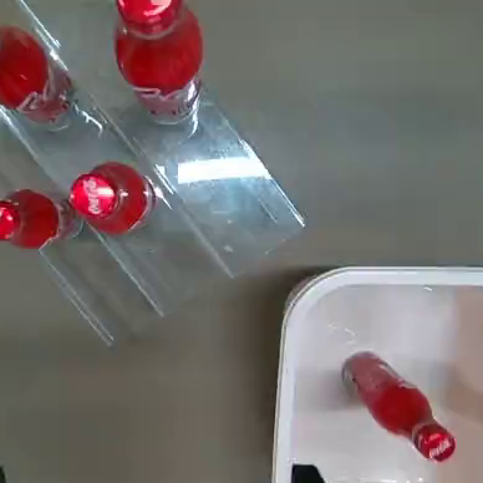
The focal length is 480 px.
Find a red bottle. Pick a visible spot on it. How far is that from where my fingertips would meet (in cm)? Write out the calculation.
Where the fingertips would meet: pixel (153, 469), depth ≈ 15.6 cm
Red bottle: pixel (397, 405), depth ≈ 45.0 cm
Ahead = object depth - fingertip depth = 45.0 - 15.6 = 29.4 cm
Right of the fingertips ≈ 21.3 cm
Down from the fingertips ≈ 4.3 cm
Straight-line distance = √(ahead² + right² + down²) = √(29.4² + 21.3² + 4.3²) = 36.6 cm
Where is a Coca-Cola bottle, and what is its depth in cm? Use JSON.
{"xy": [26, 220], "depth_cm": 35.9}
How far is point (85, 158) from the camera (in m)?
0.516
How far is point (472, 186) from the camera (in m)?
0.521
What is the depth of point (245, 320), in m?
0.564
